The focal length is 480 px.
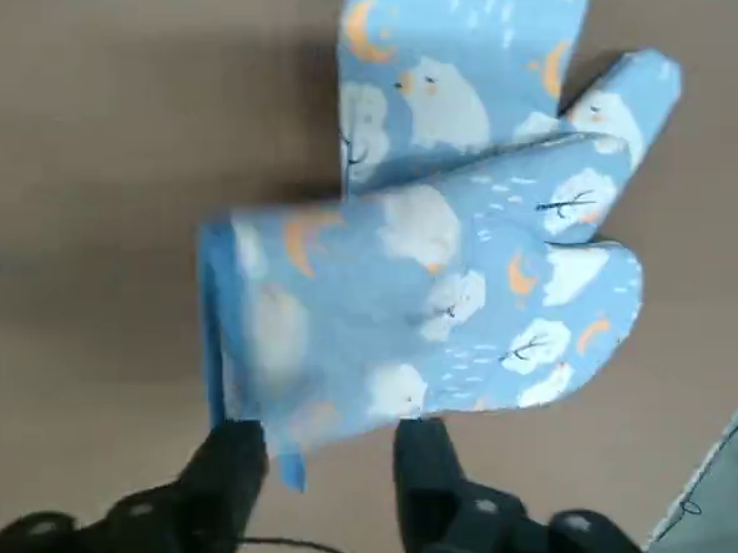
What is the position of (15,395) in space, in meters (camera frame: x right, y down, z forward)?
(-0.218, 0.073, 0.290)

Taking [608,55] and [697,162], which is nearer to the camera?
[608,55]

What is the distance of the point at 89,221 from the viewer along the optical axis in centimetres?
24.3

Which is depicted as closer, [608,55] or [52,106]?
[52,106]

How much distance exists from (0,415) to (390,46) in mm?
316

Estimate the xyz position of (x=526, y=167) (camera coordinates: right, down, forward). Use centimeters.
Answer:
(7.4, -5.2, 23.0)

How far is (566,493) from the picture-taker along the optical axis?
0.438 meters

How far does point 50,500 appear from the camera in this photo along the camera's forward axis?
1.119 ft

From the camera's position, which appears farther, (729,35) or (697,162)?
(697,162)

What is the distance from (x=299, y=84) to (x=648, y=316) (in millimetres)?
281

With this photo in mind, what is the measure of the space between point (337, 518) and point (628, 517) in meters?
0.300

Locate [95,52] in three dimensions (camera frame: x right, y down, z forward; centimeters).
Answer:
(-11.8, -9.7, 20.7)

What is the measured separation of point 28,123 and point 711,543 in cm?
284.4

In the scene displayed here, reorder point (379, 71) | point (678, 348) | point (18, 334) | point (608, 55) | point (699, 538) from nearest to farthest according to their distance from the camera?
point (379, 71)
point (608, 55)
point (18, 334)
point (678, 348)
point (699, 538)

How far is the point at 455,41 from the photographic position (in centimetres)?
20.9

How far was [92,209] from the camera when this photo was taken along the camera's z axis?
241mm

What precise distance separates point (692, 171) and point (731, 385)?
0.215 m

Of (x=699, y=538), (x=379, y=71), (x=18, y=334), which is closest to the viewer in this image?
(x=379, y=71)

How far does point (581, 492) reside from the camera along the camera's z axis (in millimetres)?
441

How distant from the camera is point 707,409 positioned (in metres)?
0.403

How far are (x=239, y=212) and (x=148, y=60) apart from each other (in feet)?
0.262

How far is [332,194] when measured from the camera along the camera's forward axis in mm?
257

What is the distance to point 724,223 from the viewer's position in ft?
1.006
